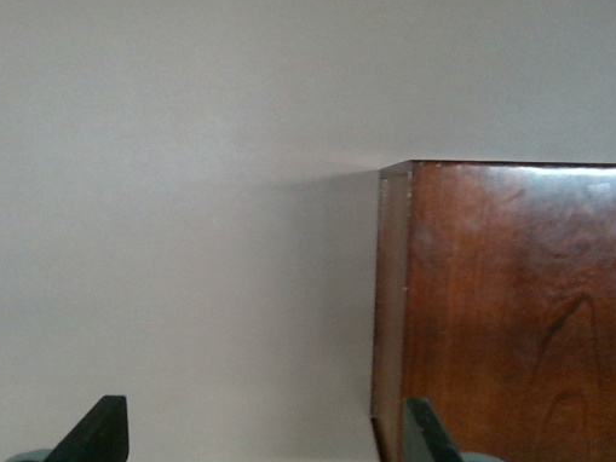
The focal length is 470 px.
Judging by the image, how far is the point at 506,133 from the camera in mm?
609

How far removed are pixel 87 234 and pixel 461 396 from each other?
0.512 metres

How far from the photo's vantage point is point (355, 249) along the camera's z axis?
62.8 cm

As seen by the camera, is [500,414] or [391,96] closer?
[500,414]

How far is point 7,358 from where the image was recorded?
0.654 metres

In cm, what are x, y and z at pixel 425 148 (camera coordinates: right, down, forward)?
(15.1, -10.7, 61.3)

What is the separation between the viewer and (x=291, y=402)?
65.0cm

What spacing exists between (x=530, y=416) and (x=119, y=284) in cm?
52.1

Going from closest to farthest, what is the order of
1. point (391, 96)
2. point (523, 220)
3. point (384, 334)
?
point (523, 220) → point (384, 334) → point (391, 96)

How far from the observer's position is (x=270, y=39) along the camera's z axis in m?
0.606

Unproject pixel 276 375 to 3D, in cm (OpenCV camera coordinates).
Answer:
(-4.4, 20.2, 64.7)

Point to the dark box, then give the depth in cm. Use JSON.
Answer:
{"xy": [533, 325], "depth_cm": 41.4}

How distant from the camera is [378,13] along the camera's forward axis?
60.0 centimetres

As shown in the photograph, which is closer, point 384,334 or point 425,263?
point 425,263

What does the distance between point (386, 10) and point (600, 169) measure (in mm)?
335

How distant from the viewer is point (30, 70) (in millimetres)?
616

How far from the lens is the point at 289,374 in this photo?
0.646 meters

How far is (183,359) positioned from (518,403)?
43.0cm
